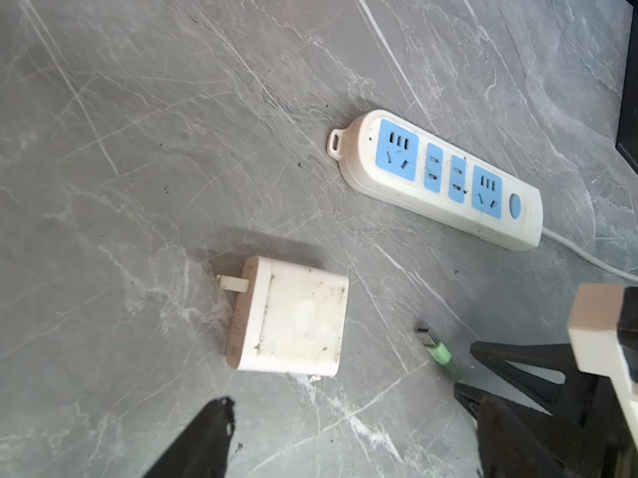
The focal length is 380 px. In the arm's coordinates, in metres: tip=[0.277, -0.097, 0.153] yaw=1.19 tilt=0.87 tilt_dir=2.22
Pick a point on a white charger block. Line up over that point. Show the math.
White charger block: pixel (290, 302)
Spot straight below the gripper: (237, 363)
Gap right in the picture ~ 0.025 m
Gap up in the picture ~ 0.027 m
Picture right, in the arm's axes = (cos(yaw), sin(yaw)) = (cos(1.19), sin(1.19)) = (0.372, 0.928)
Picture up, in the arm's axes = (-sin(yaw), cos(yaw)) = (-0.928, 0.372)
Move = gap right * picture right + gap up * picture up = 0.025 * (0.372, 0.928) + 0.027 * (-0.928, 0.372) = (-0.016, 0.033) m
Target = tip + move = (0.277, -0.097) + (-0.016, 0.033) = (0.261, -0.064) m
Distance to move = sqrt((-0.016)**2 + 0.033**2) = 0.037 m
Lined up already (within 0.02 m)? 0.037 >= 0.02, so no
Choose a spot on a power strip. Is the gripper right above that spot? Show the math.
Power strip: pixel (395, 163)
Spot straight below the gripper: (237, 363)
Gap right in the picture ~ 0.097 m
Gap up in the picture ~ 0.114 m
Picture right, in the arm's axes = (cos(yaw), sin(yaw)) = (cos(1.19), sin(1.19)) = (0.372, 0.928)
Picture up, in the arm's axes = (-sin(yaw), cos(yaw)) = (-0.928, 0.372)
Move = gap right * picture right + gap up * picture up = 0.097 * (0.372, 0.928) + 0.114 * (-0.928, 0.372) = (-0.070, 0.132) m
Target = tip + move = (0.277, -0.097) + (-0.070, 0.132) = (0.207, 0.035) m
Distance to move = sqrt((-0.070)**2 + 0.132**2) = 0.149 m
Lined up (within 0.02 m)? 0.149 >= 0.02, so no
